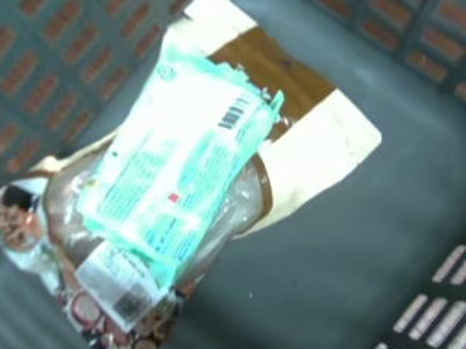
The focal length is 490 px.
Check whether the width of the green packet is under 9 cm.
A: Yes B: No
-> A
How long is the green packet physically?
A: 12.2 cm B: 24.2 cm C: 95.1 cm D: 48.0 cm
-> A
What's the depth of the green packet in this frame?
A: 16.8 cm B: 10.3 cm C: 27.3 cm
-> C
